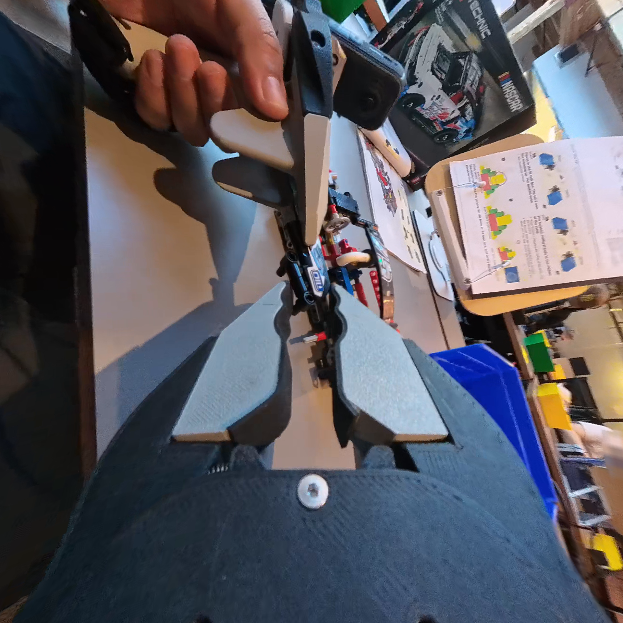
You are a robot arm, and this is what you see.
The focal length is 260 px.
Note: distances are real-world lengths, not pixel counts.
distance from the spot at (279, 460) to the spot at (77, 132) is roughly 9.2 inches
Of the spot at (501, 370) and the spot at (279, 460), nearest the camera position is the spot at (279, 460).
The camera's distance to the spot at (248, 56) comes out to 5.1 inches.
In camera coordinates, the spot at (266, 81) has a depth of 5.1 inches.
